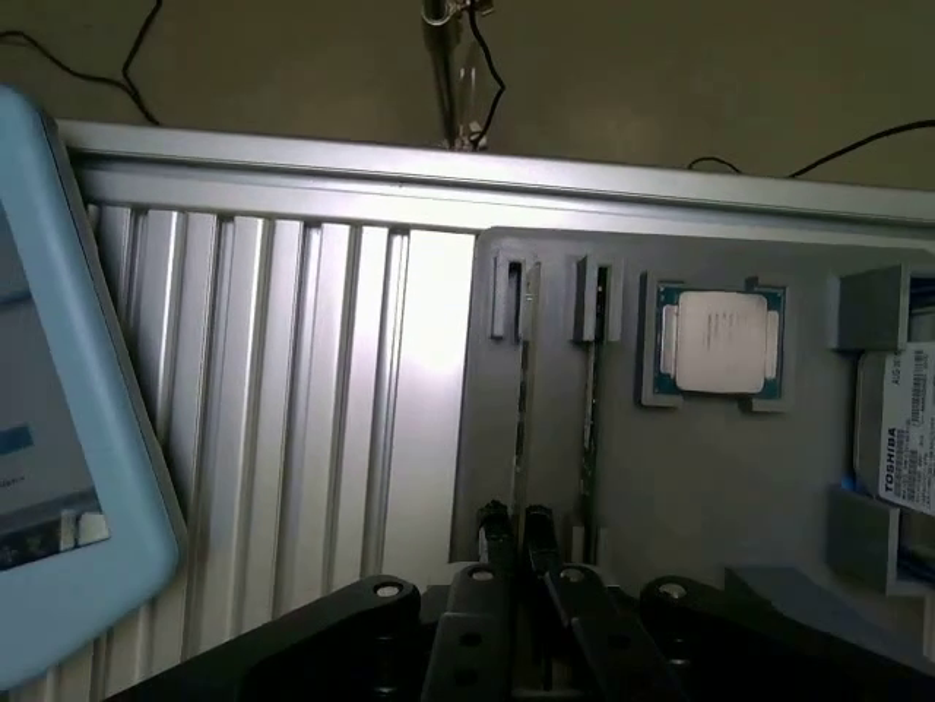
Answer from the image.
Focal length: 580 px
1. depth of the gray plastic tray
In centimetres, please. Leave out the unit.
25.0
